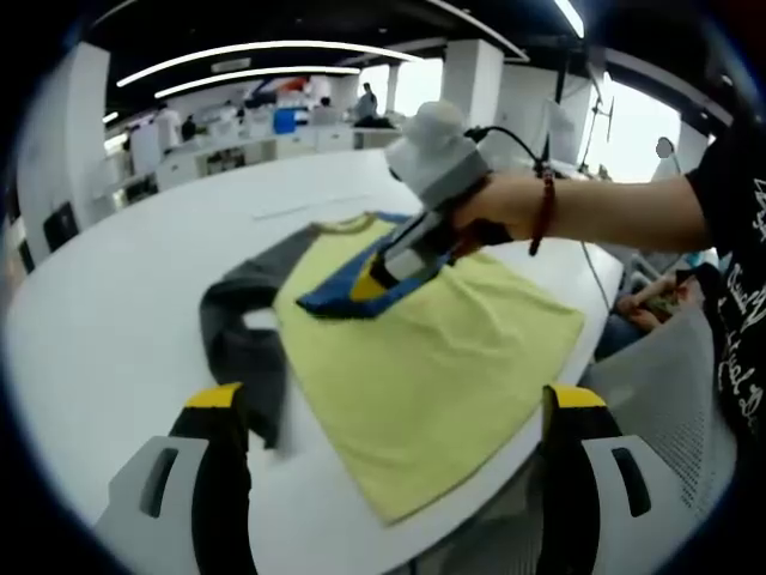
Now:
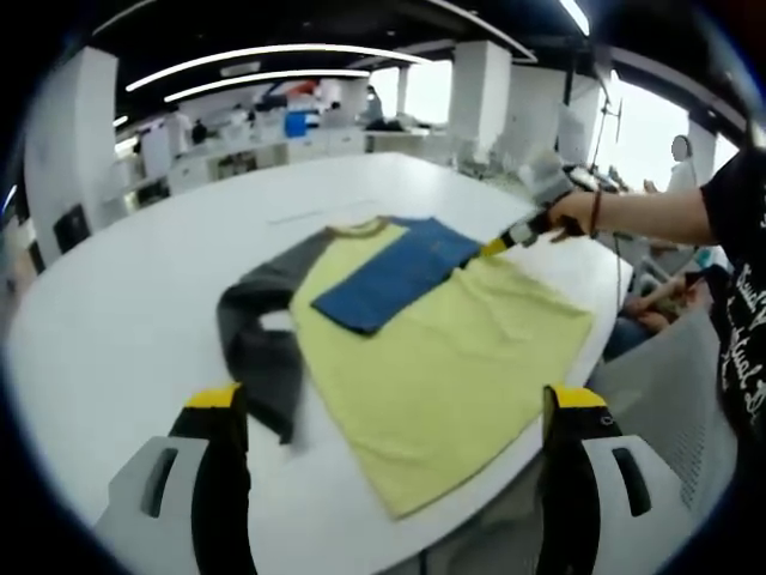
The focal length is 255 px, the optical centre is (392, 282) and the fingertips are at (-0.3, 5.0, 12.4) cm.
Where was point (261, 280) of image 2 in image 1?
[245, 278]
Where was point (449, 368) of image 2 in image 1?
[438, 368]
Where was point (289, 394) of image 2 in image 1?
[273, 396]
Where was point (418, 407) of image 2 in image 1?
[407, 409]
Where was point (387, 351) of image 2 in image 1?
[374, 350]
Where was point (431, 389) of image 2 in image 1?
[420, 390]
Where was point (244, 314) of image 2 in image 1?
[227, 312]
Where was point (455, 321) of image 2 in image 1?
[443, 319]
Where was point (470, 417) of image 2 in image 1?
[461, 419]
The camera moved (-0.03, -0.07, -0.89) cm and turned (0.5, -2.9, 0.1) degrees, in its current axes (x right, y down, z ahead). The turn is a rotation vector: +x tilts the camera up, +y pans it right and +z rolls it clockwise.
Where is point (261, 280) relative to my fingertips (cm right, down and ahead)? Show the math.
Match in image 1: (245, 278)
Lens distortion: too large to triangulate
Depth ≈ 31.4 cm
Right of the camera ≈ -17.9 cm
Down from the camera ≈ -0.2 cm
Offset = (right, down, depth) - fingertips = (-17.9, -0.2, 31.4) - (-0.3, 5.0, 12.4) = (-17.6, -5.2, 19.0) cm
Is that point where the fingertips would close? no
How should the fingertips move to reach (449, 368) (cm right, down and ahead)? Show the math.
Match in image 1: (438, 368)
Lens distortion: small
Without the rotation = (438, 368) rotated by (-0.5, 2.9, -0.1) degrees = (452, 371)
Shift in x = 452 - 449 = 3 px, too small to triangulate
Depth ≈ 24.2 cm
Right of the camera ≈ 5.7 cm
Down from the camera ≈ 8.7 cm
Offset = (right, down, depth) - fingertips = (5.7, 8.7, 24.2) - (-0.3, 5.0, 12.4) = (6.0, 3.7, 11.8) cm
Is that point where the fingertips would close? no
